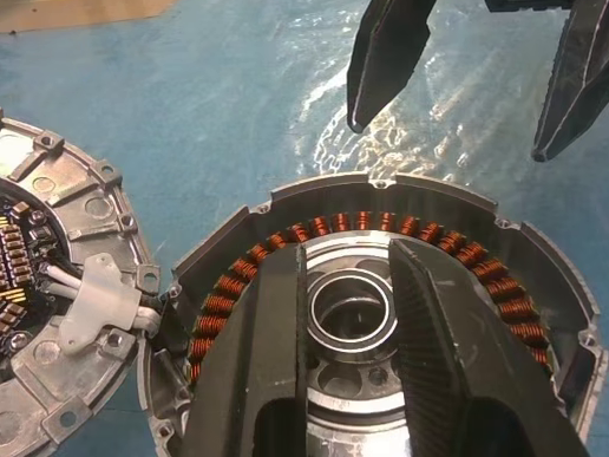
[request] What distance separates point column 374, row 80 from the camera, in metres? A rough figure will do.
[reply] 0.15m
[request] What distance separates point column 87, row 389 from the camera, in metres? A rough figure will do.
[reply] 0.09m
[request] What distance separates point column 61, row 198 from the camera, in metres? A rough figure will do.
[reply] 0.11m
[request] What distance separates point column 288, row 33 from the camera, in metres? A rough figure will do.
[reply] 0.33m
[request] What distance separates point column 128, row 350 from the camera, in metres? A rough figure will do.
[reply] 0.10m
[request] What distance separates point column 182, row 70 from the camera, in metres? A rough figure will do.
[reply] 0.31m
